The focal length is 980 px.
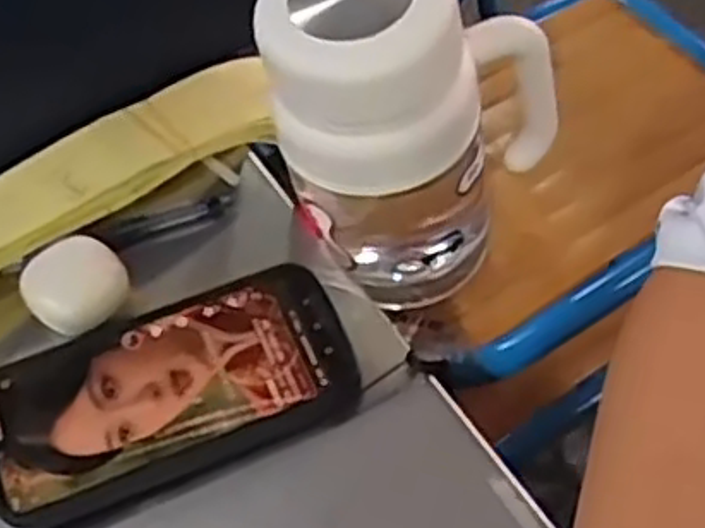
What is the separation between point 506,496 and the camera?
1.351 ft

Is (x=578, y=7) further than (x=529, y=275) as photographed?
Yes

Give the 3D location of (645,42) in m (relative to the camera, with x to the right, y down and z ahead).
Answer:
(0.188, -0.142, 0.627)

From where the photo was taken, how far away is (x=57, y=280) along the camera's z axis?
1.550 ft

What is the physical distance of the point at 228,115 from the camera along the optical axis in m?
0.537

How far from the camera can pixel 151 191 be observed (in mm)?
525

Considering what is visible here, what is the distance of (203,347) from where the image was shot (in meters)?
0.453

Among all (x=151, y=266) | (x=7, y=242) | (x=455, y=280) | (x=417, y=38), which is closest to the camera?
(x=417, y=38)

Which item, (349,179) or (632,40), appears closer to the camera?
(349,179)

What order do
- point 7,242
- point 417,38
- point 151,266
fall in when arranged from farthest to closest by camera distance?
point 151,266 → point 7,242 → point 417,38

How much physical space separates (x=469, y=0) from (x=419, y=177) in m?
0.695

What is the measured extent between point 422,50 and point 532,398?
321 mm

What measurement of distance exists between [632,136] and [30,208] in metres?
0.348

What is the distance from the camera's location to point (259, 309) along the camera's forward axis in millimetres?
463

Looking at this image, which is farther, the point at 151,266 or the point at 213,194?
the point at 151,266

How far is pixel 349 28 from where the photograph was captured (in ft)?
1.333

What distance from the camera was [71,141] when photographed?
52.3 cm

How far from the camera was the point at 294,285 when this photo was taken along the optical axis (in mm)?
469

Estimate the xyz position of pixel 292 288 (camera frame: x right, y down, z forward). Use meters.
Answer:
(-0.028, 0.012, 0.468)

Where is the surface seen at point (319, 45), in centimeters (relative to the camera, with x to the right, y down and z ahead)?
(-1.3, -8.9, 40.5)

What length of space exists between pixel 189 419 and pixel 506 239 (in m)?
0.213

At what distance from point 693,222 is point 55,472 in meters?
0.279

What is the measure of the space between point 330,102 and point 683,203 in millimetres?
152
